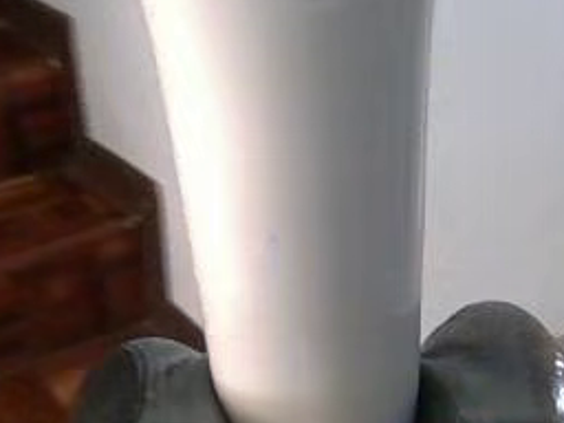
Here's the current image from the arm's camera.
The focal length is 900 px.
**In this picture, how far from the camera is the spot at (225, 199)? (Unit: mm) Just the number.**
74

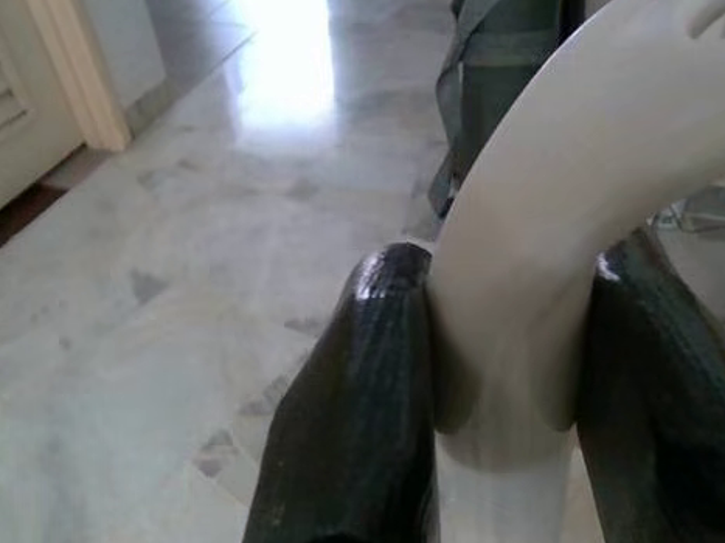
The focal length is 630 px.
**In this picture, how far from the camera is the spot at (205, 286)? (Unit: mm) Just the number.**
1168

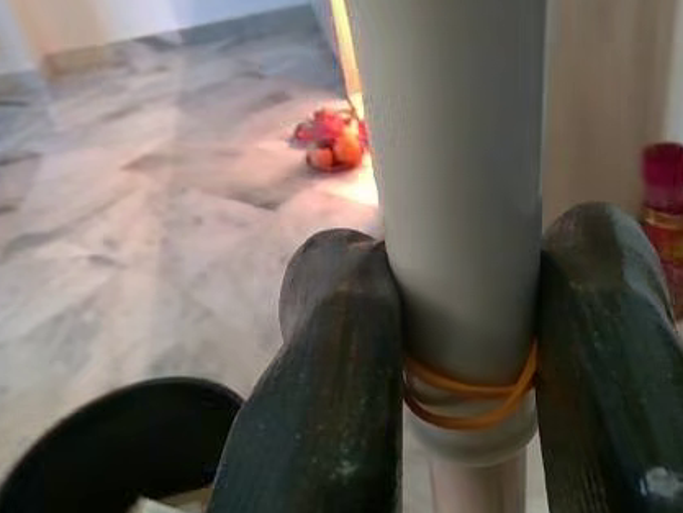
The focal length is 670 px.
**In this picture, how far from the camera is the spot at (520, 94)? (Unit: mm) Just the number.**
68

